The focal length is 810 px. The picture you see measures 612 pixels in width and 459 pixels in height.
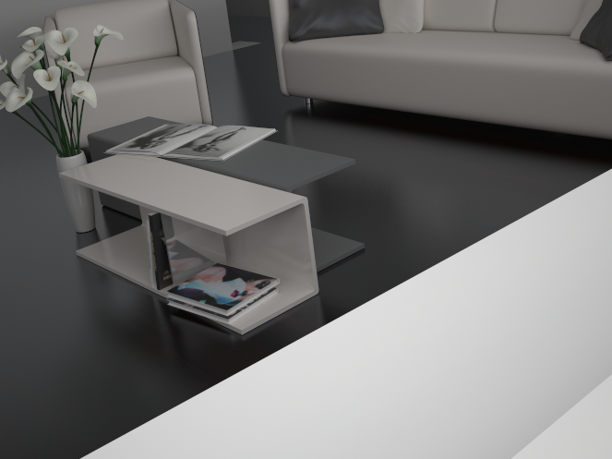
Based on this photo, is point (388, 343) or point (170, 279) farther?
point (170, 279)

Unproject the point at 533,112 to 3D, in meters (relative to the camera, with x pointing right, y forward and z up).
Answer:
(0.99, 3.49, 0.51)

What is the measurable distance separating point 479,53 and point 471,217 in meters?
1.10

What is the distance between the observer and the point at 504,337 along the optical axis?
0.47 metres

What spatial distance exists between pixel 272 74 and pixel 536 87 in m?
2.58

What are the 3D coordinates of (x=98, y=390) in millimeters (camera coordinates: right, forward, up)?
(-528, 2128, -406)

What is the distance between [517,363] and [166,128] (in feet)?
9.50

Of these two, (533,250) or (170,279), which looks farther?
(170,279)

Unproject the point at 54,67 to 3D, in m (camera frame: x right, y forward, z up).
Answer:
(-0.84, 2.71, 0.54)

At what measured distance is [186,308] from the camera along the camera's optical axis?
244 cm

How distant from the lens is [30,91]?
2746 mm

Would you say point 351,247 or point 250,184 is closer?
point 250,184

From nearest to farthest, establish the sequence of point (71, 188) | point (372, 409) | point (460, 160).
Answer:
point (372, 409)
point (71, 188)
point (460, 160)

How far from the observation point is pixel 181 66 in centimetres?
418

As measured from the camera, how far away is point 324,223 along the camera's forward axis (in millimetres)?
2978

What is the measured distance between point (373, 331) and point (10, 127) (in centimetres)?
495

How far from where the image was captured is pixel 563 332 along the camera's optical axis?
1.54 ft

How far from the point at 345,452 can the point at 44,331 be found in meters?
2.22

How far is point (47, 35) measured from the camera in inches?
110

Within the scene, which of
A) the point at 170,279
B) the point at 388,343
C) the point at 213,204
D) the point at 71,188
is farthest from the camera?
the point at 71,188

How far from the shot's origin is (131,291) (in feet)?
8.68

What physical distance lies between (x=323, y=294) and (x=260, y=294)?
0.19 metres

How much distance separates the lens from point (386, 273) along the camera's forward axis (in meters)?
2.54
